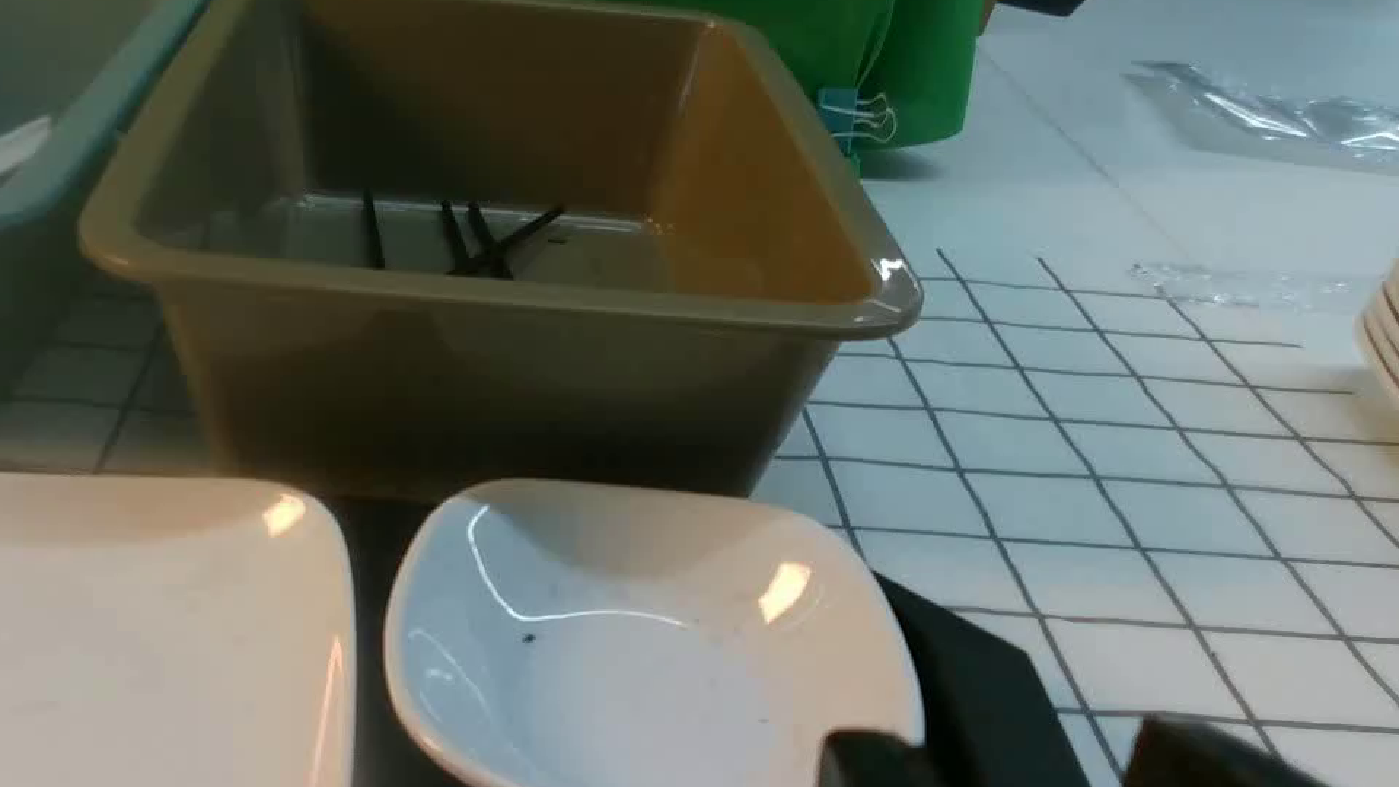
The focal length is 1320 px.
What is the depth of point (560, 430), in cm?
39.5
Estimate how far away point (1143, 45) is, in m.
1.026
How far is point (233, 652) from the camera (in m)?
0.350
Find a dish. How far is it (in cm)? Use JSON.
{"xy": [639, 633], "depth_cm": 37.4}
